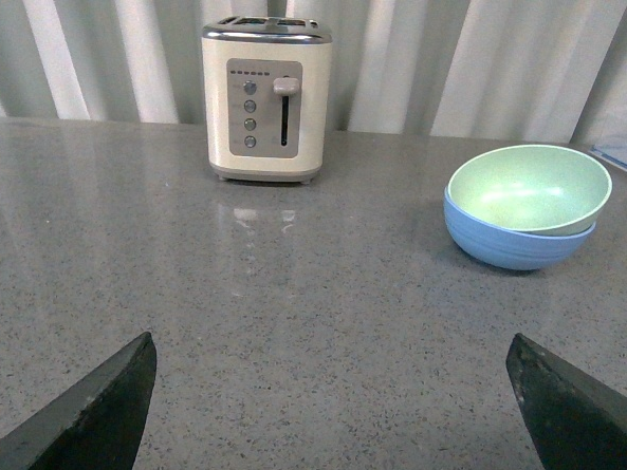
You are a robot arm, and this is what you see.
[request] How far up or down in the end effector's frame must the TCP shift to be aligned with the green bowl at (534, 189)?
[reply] down by 3.2 inches
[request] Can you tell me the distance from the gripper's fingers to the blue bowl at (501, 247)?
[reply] 12.2 inches
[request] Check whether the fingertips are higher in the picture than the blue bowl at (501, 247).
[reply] no
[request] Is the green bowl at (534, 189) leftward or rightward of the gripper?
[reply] right
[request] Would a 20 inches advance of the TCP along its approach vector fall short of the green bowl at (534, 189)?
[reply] no
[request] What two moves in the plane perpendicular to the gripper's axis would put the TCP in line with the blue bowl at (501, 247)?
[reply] right by 6.8 inches; down by 3.9 inches
